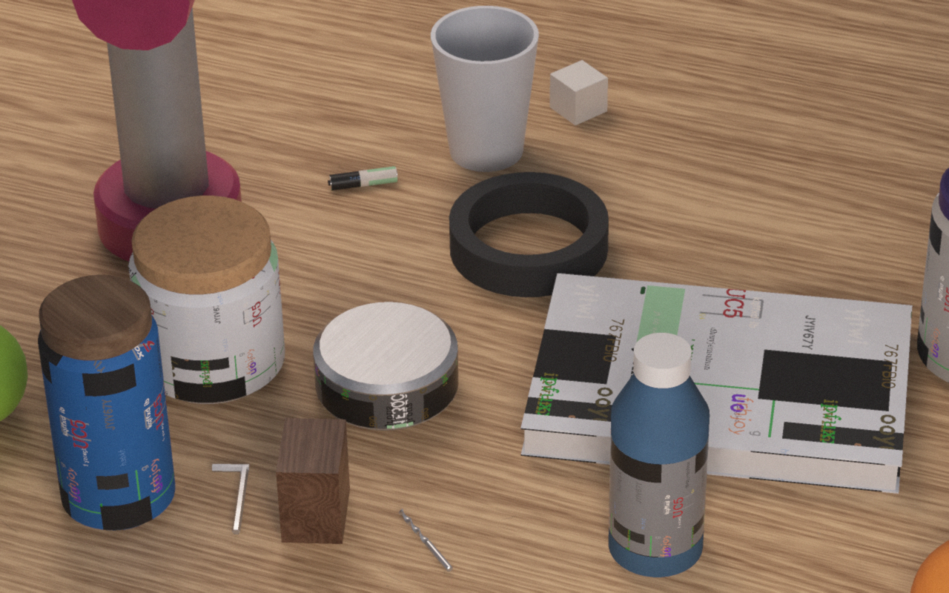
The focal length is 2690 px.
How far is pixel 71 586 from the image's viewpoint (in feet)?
4.82

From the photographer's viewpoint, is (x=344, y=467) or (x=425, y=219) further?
(x=425, y=219)

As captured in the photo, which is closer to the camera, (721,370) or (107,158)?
(721,370)

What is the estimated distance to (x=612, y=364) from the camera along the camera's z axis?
5.180ft

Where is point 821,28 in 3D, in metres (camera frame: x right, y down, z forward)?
(0.246, -0.190, 1.903)

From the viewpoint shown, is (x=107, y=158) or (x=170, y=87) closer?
(x=170, y=87)

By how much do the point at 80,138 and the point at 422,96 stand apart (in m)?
0.23

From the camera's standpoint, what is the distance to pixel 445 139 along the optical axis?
1.80 m

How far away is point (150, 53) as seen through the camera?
5.293ft

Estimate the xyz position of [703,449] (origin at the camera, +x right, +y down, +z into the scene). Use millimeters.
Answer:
(122, 81, 1428)

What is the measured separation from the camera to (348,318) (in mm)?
1594

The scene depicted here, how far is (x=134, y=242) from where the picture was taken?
155.3cm

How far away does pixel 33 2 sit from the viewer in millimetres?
1946

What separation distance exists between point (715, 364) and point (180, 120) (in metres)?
0.36

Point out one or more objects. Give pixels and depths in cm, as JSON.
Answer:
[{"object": "block", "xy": [313, 480], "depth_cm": 146.4}, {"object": "cup", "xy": [485, 83], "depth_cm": 171.8}]

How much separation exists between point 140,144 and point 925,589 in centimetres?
57.2

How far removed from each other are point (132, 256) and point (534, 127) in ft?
1.15

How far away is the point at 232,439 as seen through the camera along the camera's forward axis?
5.127 ft
